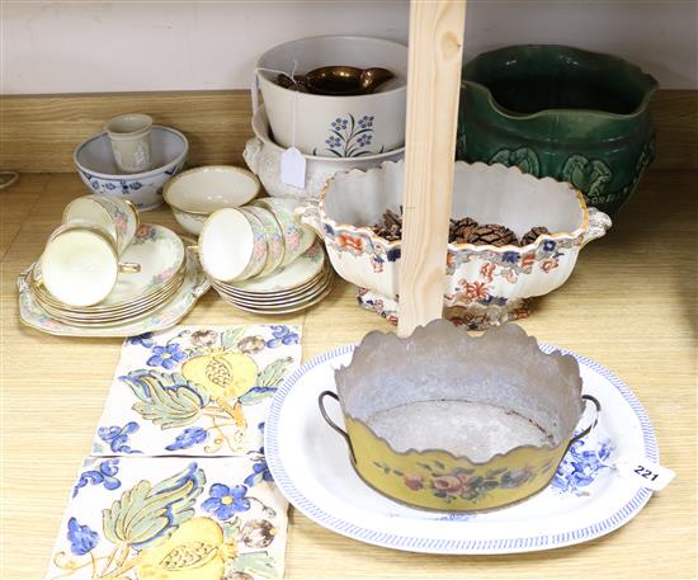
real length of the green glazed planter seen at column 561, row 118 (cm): 26
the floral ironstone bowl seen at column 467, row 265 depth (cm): 177
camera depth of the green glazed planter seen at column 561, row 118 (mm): 1855
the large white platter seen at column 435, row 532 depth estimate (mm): 1569
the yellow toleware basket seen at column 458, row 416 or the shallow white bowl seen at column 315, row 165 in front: yellow toleware basket
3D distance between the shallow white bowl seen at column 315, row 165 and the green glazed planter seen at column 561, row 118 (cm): 34
